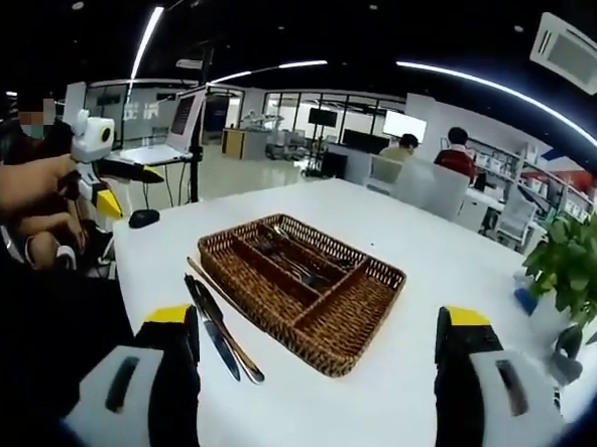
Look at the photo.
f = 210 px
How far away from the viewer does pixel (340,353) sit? Depth: 26.1 centimetres.
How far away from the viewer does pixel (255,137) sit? Depth: 495.1 centimetres.
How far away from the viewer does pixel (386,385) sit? Depth: 21.4 centimetres.
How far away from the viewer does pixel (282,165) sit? Depth: 505.9 centimetres.
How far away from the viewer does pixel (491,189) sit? Depth: 294.1 centimetres.
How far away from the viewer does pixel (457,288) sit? Depth: 41.6 centimetres.
